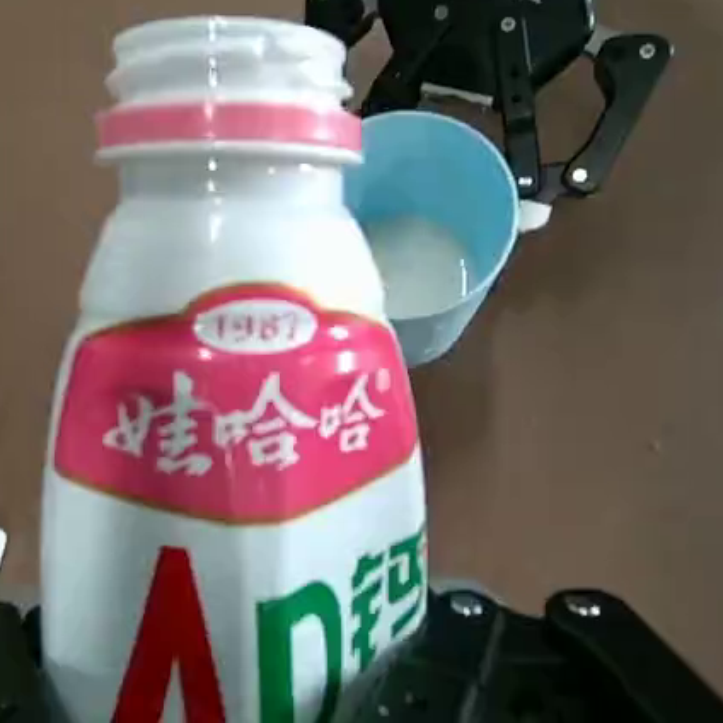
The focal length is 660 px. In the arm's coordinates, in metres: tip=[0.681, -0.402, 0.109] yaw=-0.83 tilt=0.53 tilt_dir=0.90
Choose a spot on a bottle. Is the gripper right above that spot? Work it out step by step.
Bottle: pixel (234, 468)
Where the gripper would land: (275, 537)
Error right in the image ≈ 0.007 m (measured in the arm's xy plane; from this camera angle, the point appears left of the landing spot)
Error up in the image ≈ 0.002 m
Image right, in the arm's axes = (cos(yaw), sin(yaw)) = (cos(-0.83), sin(-0.83)) = (0.675, -0.738)
Image up, in the arm's axes = (-sin(yaw), cos(yaw)) = (0.738, 0.675)
Move = error right · image right + error up · image up = 0.007 · (0.675, -0.738) + 0.002 · (0.738, 0.675) = (0.006, -0.004) m
Target = tip + move = (0.681, -0.402) + (0.006, -0.004) = (0.687, -0.406) m
Length of the move = √(0.006² + (-0.004)²) = 0.007 m
Lined up (within 0.02 m)? 0.007 < 0.02, so yes
